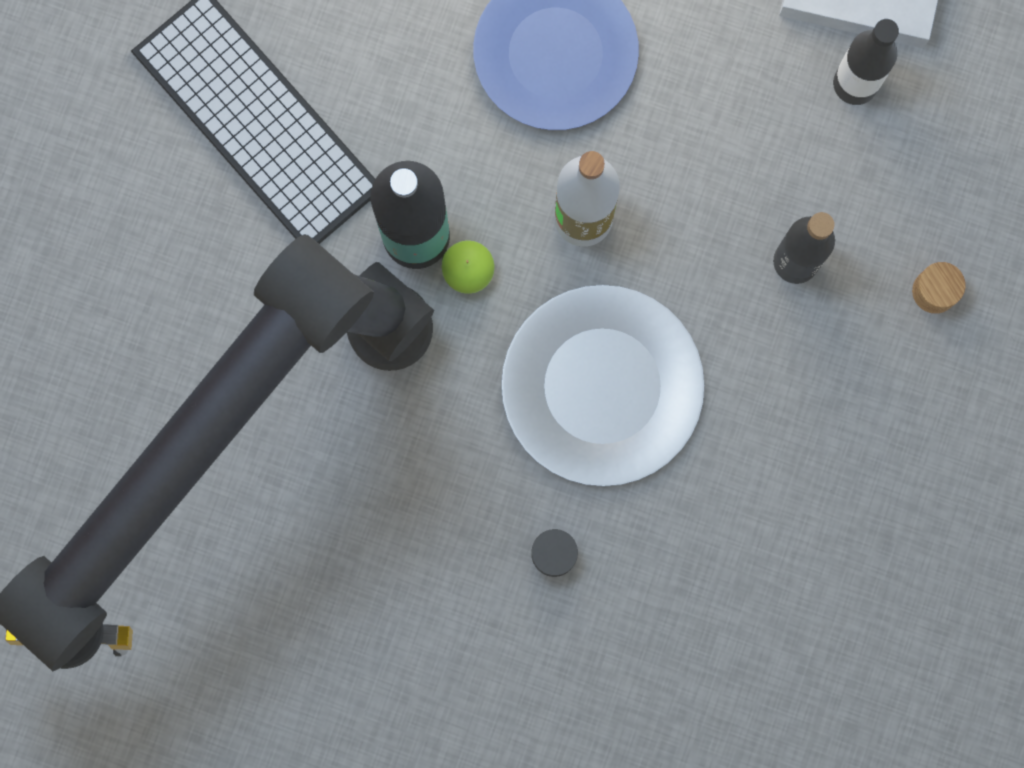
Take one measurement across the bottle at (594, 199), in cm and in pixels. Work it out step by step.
Real size ≈ 7.4 cm
Edge pixels: (556, 193), (616, 203)
Apparent size = √((616 − 556)² + (203 − 193)²) = 61 px
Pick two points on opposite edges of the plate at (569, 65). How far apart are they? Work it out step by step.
Real size ≈ 21.1 cm
Edge pixels: (475, 65), (636, 65)
Apparent size = 636 − 475 = 161 px
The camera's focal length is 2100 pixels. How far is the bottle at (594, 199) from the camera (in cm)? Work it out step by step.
Depth = focal length × real size / apparent size = 2100 × 7.4 / 61 = 254.8 cm
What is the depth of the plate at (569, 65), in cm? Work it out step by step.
Depth = focal length × real size / apparent size = 2100 × 21.1 / 161 = 275.2 cm
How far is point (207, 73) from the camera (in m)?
2.744
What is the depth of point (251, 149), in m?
2.730
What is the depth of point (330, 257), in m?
2.143
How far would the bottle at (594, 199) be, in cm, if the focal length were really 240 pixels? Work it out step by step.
Depth = focal length × real size / apparent size = 240 × 7.4 / 61 = 29.1 cm
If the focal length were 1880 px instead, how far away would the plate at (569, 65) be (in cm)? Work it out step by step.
Depth = focal length × real size / apparent size = 1880 × 21.1 / 161 = 246.4 cm
